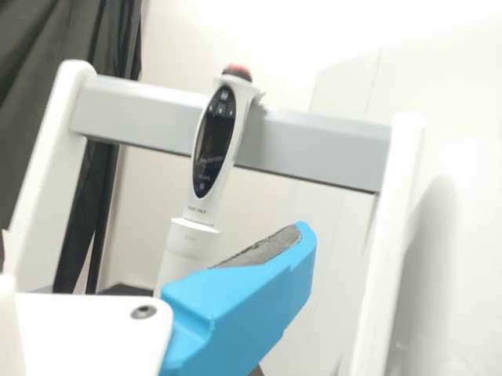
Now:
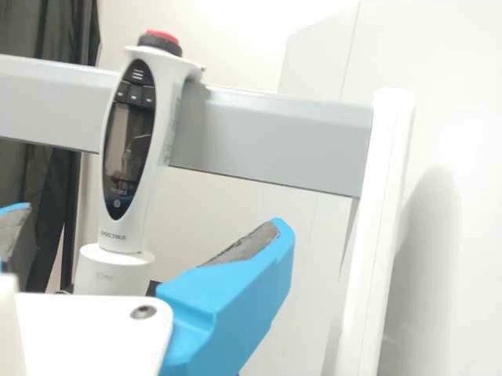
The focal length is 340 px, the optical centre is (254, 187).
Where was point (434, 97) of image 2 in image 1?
[440, 122]
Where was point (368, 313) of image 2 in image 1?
[385, 279]
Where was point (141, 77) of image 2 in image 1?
[226, 97]
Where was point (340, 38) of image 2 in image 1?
[364, 75]
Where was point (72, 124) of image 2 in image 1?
[163, 130]
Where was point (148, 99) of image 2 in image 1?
[230, 113]
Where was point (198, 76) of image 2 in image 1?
[258, 98]
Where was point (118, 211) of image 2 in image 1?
[202, 191]
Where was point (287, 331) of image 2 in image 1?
[310, 323]
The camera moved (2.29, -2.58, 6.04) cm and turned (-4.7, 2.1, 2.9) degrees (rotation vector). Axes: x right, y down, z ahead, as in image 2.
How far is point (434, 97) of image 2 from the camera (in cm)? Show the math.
Match in image 1: (440, 122)
Lens distortion: small
With the camera's turn undone = (440, 122) rotated by (4.7, -2.1, -2.9) degrees = (423, 85)
Parallax in y = 85 - 97 = -12 px
Pixels from centre = 85 - 187 = -102 px
Depth = (focal length * move down - pixels from centre * move ahead) / parallax = (340 * (-2.58) - (-102) * 6.04) / (-12) = (-877.2 - (-616.08)) / (-12) = -261.12 / (-12) = 21.8 cm
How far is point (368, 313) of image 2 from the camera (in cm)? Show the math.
Match in image 1: (385, 279)
Lens distortion: small
With the camera's turn undone = (385, 279) rotated by (4.7, -2.1, -2.9) degrees = (372, 242)
Parallax in y = 242 - 313 = -71 px
Pixels from centre = 242 - 187 = 55 px
Depth = (focal length * move down - pixels from centre * move ahead) / parallax = (340 * (-2.58) - 55 * 6.04) / (-71) = (-877.2 - 332.2) / (-71) = -1209.4 / (-71) = 17.0 cm
